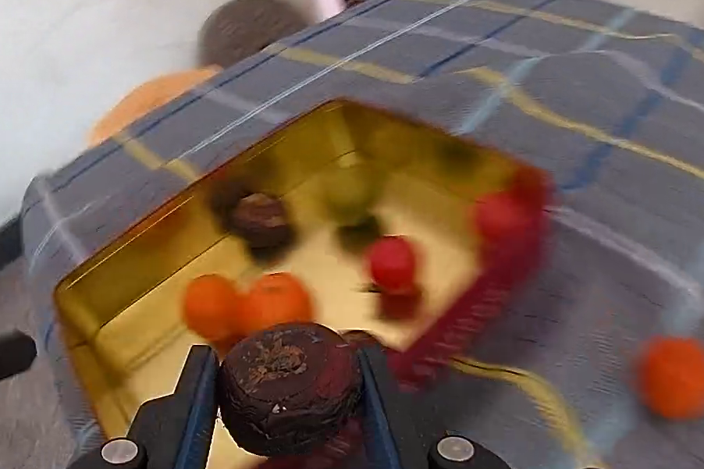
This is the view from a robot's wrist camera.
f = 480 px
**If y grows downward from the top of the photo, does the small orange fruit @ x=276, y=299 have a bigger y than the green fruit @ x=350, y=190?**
yes

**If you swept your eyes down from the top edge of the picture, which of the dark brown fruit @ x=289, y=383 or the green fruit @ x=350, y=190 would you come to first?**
the green fruit

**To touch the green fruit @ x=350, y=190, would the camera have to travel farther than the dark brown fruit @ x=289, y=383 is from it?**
yes

